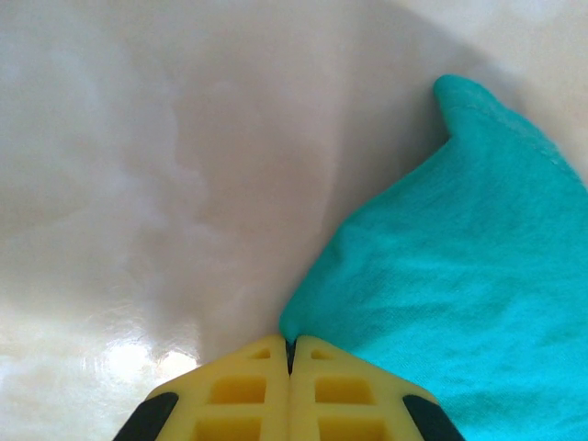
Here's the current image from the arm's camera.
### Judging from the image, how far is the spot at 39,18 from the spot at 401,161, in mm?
around 76 mm

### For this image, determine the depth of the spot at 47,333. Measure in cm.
around 8.4 cm

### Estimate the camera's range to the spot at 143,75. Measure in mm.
around 69 mm

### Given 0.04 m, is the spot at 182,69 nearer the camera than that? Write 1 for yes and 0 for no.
0

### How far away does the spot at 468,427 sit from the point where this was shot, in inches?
around 4.1 in

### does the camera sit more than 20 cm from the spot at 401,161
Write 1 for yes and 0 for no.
0

